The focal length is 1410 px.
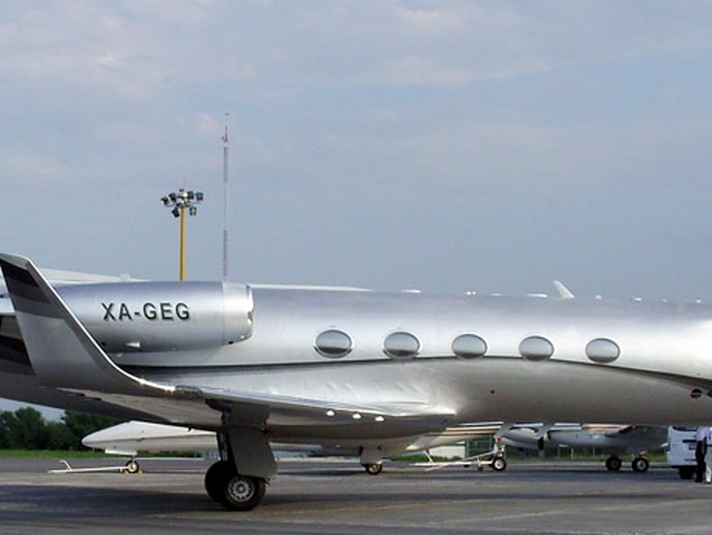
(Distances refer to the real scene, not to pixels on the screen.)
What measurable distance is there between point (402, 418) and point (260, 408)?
7.75 ft

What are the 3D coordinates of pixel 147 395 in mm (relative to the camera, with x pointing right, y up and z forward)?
(-2831, -1736, 19051)

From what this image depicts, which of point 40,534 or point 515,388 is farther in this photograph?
point 515,388

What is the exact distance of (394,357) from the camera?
21589 mm

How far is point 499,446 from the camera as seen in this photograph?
161 ft

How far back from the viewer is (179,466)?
45575 mm

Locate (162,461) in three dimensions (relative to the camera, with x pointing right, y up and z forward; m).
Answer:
(-7.33, -7.38, 53.27)

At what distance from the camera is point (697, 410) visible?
77.7 ft

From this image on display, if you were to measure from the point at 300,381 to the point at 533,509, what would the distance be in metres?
4.05

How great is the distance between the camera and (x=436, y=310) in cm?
2221

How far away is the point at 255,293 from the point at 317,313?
3.40ft

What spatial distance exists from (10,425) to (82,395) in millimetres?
56249

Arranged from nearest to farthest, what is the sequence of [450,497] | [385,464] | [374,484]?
[450,497] < [374,484] < [385,464]

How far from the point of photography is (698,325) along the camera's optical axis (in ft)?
77.8

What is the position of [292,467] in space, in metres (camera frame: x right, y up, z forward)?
(-2.16, -6.82, 48.10)

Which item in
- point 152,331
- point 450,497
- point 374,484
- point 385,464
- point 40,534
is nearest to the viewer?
point 40,534

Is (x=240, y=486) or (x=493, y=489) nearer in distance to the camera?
(x=240, y=486)

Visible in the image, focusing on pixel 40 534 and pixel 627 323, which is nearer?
pixel 40 534

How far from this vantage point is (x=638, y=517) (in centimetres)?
2016

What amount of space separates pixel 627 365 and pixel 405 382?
3.67 m

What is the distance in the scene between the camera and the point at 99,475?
3478 cm

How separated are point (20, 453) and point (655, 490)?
39.4 m

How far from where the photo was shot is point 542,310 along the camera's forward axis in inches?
902
